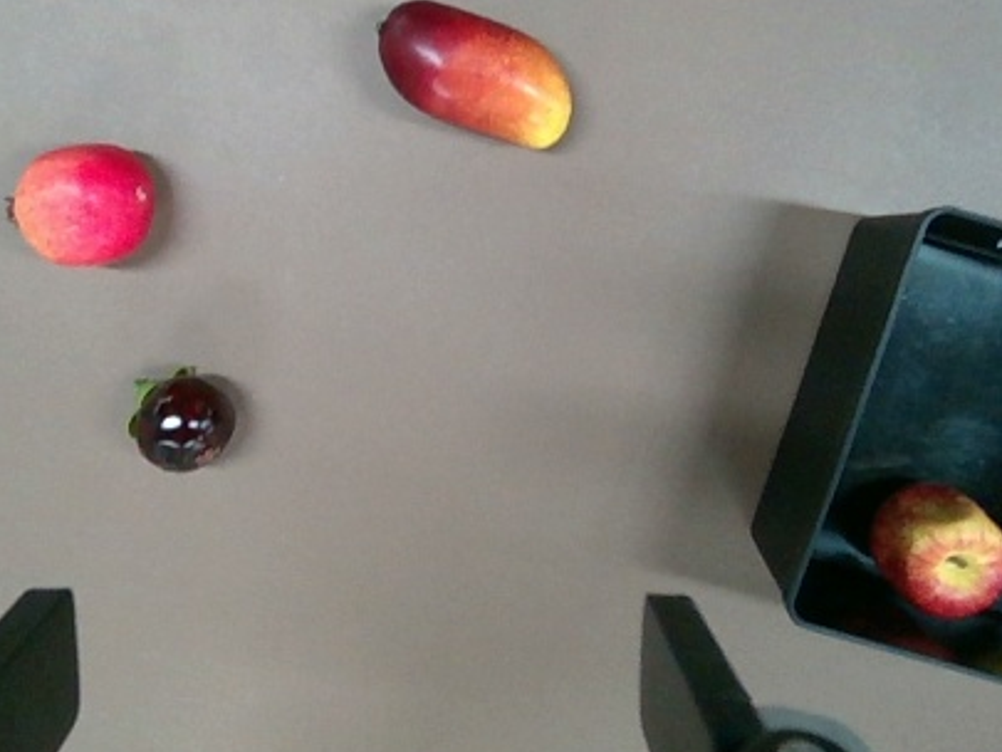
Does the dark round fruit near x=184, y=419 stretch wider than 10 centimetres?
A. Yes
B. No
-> B
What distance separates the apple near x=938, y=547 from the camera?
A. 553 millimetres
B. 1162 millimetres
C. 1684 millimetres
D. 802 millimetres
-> A
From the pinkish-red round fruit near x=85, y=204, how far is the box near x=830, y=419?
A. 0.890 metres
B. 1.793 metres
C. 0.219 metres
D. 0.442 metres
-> D
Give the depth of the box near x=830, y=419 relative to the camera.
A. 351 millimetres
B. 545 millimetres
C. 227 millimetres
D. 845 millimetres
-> B
